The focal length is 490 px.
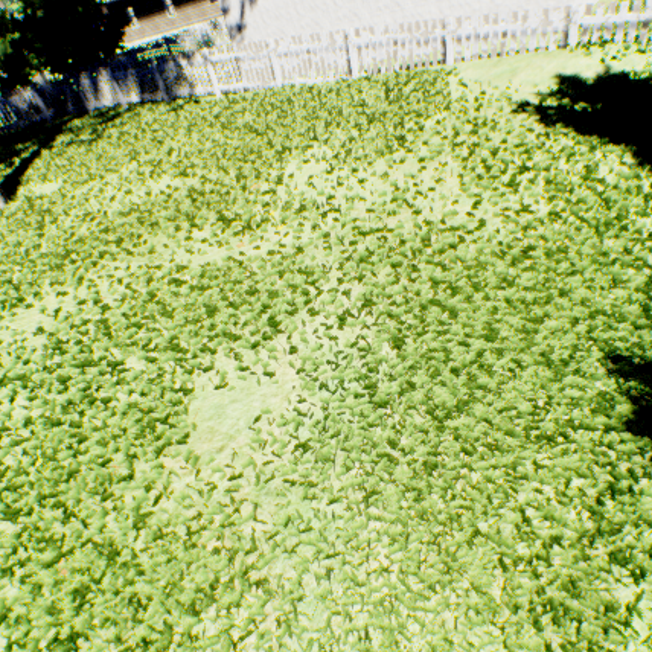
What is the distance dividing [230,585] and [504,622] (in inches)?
64.7

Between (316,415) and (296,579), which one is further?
(316,415)

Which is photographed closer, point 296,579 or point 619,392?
point 296,579

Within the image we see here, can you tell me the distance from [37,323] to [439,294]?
484 centimetres

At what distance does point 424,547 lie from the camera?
9.74 feet

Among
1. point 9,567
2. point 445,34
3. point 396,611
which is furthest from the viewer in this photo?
point 445,34

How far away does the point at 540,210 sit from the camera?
19.6ft

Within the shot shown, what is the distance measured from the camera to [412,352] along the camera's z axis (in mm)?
4326

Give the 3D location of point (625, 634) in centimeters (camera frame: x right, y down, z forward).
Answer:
(163, 168, 246)

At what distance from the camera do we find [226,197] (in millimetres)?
8154

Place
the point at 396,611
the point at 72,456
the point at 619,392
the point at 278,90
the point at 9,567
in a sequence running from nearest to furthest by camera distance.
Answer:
the point at 396,611 < the point at 9,567 < the point at 619,392 < the point at 72,456 < the point at 278,90

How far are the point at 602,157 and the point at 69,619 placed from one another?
25.2 ft

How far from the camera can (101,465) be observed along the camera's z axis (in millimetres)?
3890

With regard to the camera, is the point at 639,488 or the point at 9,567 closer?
the point at 639,488

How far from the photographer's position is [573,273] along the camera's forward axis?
489 centimetres

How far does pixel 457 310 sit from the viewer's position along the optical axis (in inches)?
183

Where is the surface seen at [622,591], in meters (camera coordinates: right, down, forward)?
(1.70, 1.53, 2.63)

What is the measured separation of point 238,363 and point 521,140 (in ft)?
17.8

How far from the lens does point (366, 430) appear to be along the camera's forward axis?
3714 millimetres

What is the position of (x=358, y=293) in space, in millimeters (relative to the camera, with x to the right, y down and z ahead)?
(344, -311, 5102)

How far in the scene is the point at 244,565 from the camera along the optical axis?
3.04m

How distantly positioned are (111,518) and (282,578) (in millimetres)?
1441

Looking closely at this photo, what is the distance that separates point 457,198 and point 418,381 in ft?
11.0
